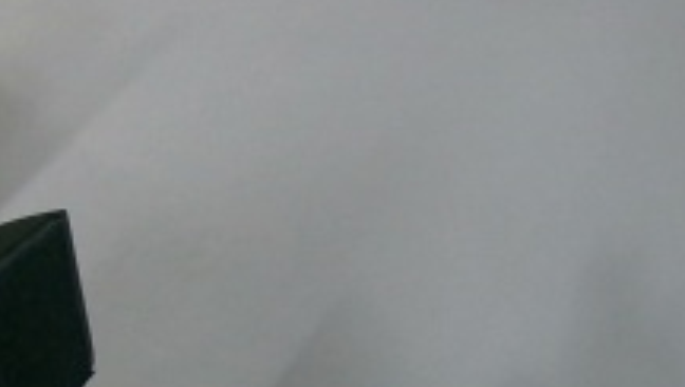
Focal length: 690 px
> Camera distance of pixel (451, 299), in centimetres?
approx. 13.6 centimetres
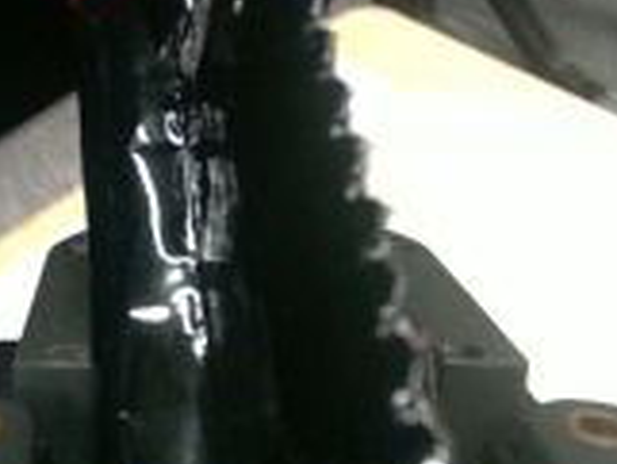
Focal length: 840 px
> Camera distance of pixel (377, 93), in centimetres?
approx. 44.8 centimetres
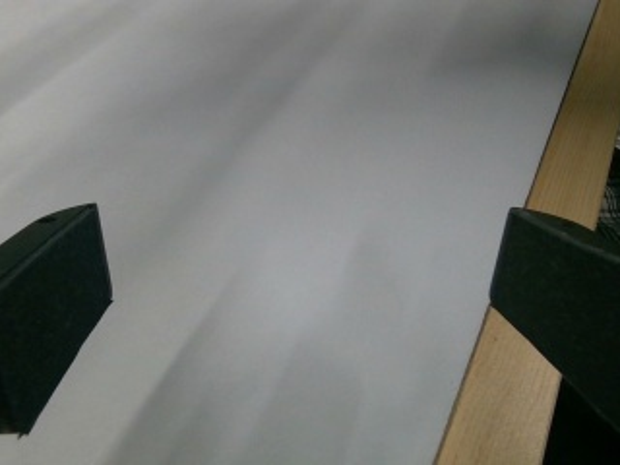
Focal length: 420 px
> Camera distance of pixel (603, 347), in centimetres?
approx. 7.2 centimetres
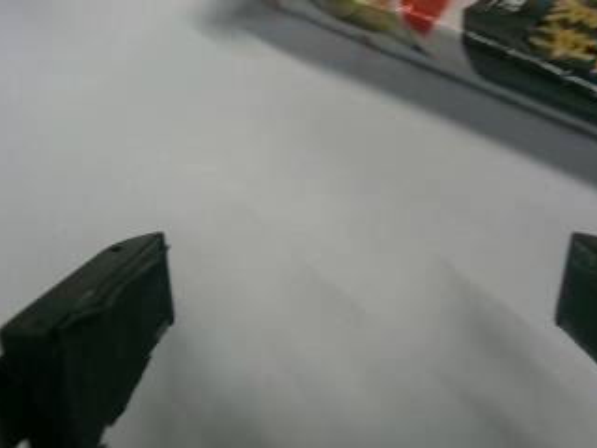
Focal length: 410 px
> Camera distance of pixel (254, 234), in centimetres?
approx. 13.9 centimetres
